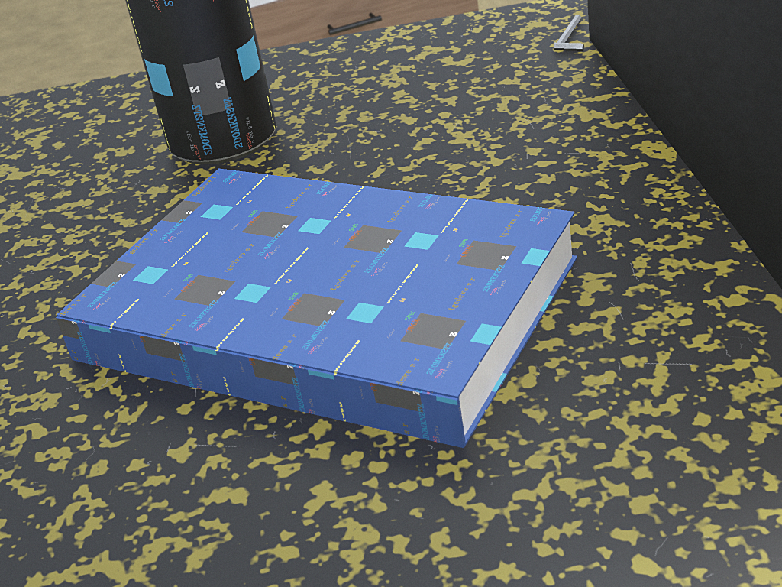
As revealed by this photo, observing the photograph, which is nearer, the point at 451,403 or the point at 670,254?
the point at 451,403

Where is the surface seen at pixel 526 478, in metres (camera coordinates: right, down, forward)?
(0.050, 0.068, 0.423)

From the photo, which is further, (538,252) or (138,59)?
(138,59)

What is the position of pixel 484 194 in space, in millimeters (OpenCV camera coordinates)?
(48, -51, 594)

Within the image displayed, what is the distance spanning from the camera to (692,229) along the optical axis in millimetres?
540

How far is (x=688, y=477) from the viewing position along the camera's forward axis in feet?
1.350

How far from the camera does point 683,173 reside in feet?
1.910

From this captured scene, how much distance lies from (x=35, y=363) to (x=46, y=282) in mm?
70

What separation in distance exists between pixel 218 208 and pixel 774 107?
0.872 feet

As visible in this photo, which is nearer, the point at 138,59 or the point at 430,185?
the point at 430,185

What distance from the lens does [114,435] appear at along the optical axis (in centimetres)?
47.8

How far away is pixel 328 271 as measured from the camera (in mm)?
509

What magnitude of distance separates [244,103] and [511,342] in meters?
0.253

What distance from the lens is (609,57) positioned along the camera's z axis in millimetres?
695

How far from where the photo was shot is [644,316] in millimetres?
491

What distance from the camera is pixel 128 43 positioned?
116.73 inches

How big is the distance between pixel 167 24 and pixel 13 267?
15.2 centimetres
